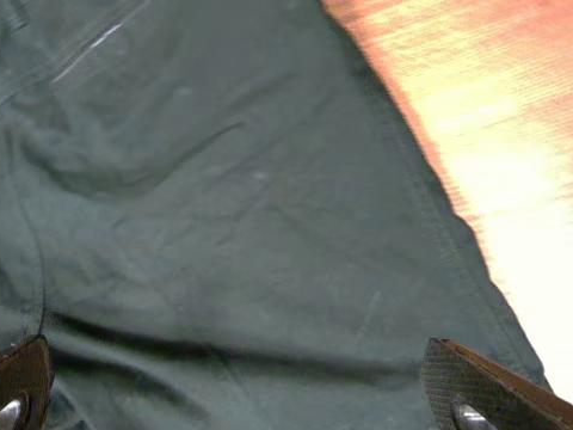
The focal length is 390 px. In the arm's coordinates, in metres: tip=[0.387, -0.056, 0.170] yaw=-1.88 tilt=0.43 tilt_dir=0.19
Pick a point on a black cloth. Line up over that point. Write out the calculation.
Black cloth: at (158, 197)
Going straight down, the gripper lands at: (302, 251)
Error right in the picture ≈ -0.110 m
Error up in the picture ≈ 0.037 m
Picture right, in the arm's axes = (cos(yaw), sin(yaw)) = (cos(-1.88), sin(-1.88)) = (-0.304, -0.953)
Picture up, in the arm's axes = (-sin(yaw), cos(yaw)) = (0.953, -0.304)
Move = error right × picture right + error up × picture up = -0.110 × (-0.304, -0.953) + 0.037 × (0.953, -0.304) = (0.069, 0.094) m
New position = tip + move = (0.387, -0.056) + (0.069, 0.094) = (0.456, 0.038) m
Distance to move = √(0.069² + 0.094²) = 0.117 m
Lined up before moving (within 0.02 m)? 0.117 ≥ 0.02, so no
